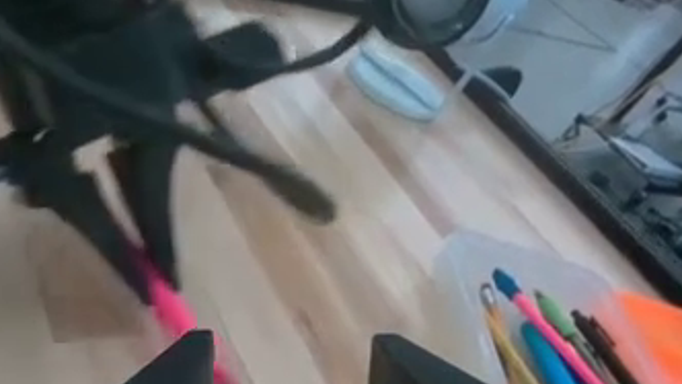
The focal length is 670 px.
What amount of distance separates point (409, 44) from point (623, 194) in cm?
307.4

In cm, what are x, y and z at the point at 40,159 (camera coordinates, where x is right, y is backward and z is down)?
(-11.9, -25.2, -1.4)

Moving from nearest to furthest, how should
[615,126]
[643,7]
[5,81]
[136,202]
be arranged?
1. [5,81]
2. [136,202]
3. [615,126]
4. [643,7]

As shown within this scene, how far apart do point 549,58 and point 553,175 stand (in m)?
3.979

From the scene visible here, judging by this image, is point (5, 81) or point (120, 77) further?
point (5, 81)

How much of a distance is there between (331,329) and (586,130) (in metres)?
3.436

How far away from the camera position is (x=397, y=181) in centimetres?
55.4

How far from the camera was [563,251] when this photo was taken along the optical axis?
60.5cm

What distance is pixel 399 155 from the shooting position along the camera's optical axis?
1.954 ft

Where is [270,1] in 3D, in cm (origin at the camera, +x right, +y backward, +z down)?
(-7.7, -72.2, -20.2)

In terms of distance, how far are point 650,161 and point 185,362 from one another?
3726 mm

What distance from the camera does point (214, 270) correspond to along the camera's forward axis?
0.368 meters

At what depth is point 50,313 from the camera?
0.950ft

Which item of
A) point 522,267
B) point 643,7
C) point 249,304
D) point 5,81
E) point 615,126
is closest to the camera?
point 5,81

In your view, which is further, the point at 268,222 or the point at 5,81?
the point at 268,222

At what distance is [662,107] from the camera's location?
373.7 cm

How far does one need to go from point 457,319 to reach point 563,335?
0.287 ft

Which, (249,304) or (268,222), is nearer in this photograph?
(249,304)

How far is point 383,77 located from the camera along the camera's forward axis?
68.4 cm

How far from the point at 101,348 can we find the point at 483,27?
0.421m

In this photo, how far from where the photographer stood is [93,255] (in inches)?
12.98

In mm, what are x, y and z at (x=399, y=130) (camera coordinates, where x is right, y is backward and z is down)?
(50, -633, -55)

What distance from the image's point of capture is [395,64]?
72.5 cm
